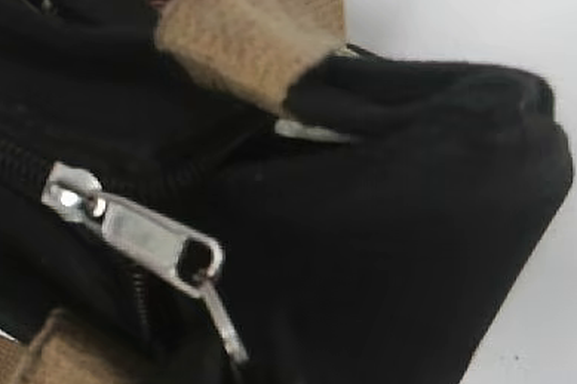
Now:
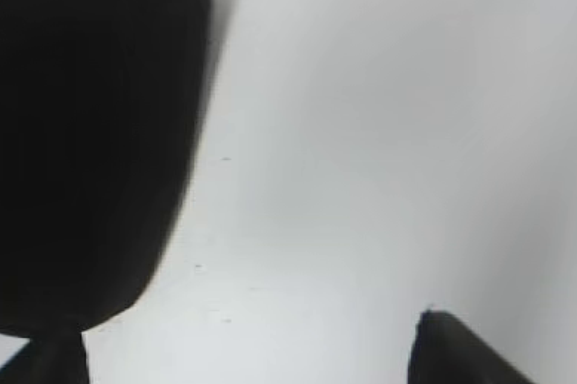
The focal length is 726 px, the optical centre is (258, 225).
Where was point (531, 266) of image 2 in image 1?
out of view
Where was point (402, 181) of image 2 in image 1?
out of view
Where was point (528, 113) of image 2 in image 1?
out of view
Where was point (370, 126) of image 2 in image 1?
out of view
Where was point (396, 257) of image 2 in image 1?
out of view
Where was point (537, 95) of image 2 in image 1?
out of view
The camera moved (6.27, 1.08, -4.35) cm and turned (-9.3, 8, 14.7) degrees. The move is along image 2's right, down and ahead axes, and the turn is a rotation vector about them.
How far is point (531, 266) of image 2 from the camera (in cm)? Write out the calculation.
Same point in image 1: out of view, so can't triangulate
Depth ≈ 33.5 cm
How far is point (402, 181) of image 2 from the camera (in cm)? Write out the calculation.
Same point in image 1: out of view, so can't triangulate
Depth ≈ 33.6 cm
